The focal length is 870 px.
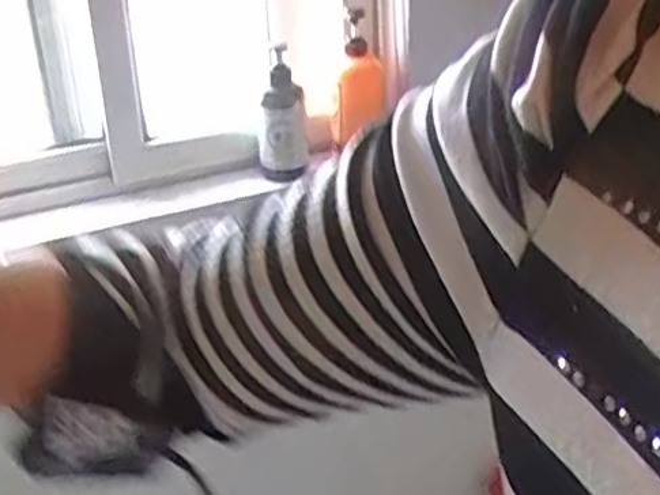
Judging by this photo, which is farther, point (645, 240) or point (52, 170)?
point (52, 170)

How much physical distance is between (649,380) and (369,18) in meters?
1.074

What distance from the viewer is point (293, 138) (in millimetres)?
1235

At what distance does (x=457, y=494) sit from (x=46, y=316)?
1.508 m

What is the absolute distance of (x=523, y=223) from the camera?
25.6 cm

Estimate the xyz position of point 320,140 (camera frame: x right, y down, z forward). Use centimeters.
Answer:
(-1.4, -15.8, 127.9)

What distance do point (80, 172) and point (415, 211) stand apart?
39.78 inches

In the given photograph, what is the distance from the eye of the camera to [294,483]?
154.6 centimetres

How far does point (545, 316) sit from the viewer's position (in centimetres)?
25.1

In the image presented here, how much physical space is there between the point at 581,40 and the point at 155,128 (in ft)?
3.715

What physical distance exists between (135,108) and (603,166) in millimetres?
1070

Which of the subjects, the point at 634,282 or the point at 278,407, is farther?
the point at 278,407

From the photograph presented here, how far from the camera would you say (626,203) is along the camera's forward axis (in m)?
0.231

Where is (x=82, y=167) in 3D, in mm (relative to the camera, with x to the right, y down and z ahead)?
(-351, -113, 1223)

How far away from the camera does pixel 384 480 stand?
5.458 ft

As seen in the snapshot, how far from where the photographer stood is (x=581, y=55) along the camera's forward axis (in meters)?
0.234

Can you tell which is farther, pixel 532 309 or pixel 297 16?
pixel 297 16

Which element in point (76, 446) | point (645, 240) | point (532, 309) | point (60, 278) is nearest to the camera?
point (645, 240)

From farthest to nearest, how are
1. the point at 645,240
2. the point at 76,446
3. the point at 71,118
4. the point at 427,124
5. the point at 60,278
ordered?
the point at 71,118 > the point at 60,278 > the point at 76,446 > the point at 427,124 > the point at 645,240

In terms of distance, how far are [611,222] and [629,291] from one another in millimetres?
20

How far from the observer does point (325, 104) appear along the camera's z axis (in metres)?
1.288

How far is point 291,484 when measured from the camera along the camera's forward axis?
1540 millimetres

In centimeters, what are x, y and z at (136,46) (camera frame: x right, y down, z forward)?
(-28.4, -29.5, 126.7)
